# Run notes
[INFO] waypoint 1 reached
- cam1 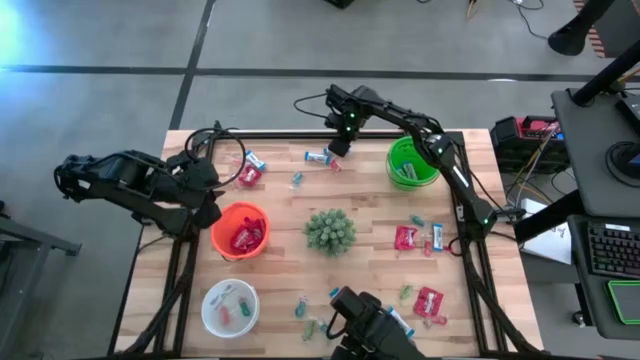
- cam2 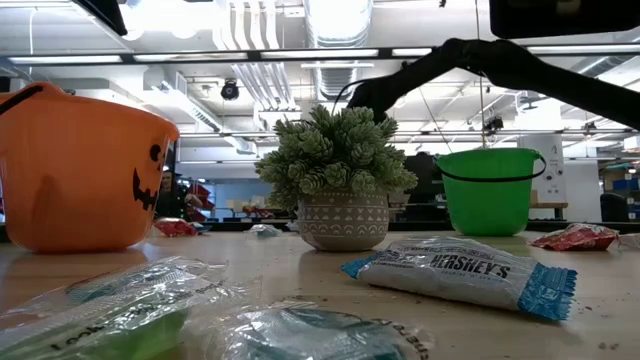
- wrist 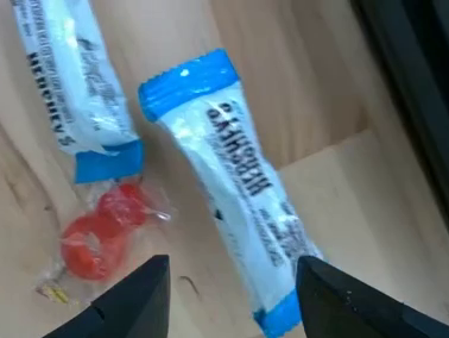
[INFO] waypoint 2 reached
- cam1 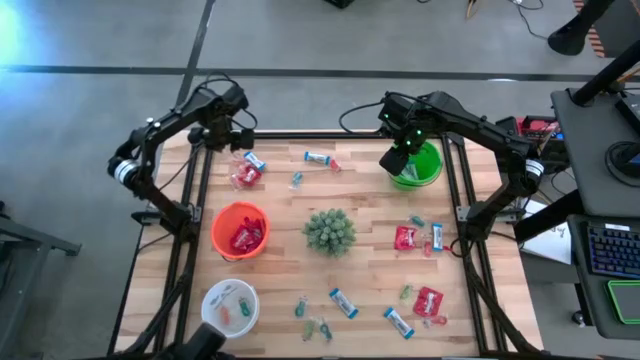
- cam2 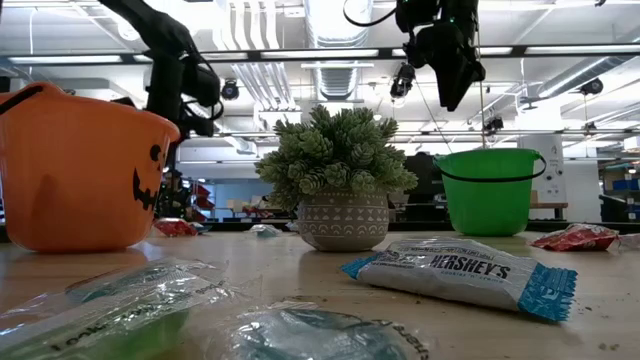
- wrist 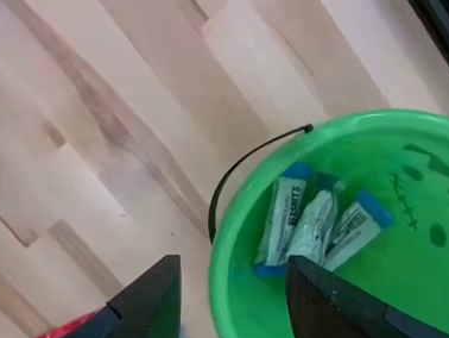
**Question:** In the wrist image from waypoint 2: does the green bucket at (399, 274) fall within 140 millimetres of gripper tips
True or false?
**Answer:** False

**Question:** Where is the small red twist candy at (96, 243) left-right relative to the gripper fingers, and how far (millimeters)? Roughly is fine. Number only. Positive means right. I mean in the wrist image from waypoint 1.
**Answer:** -53

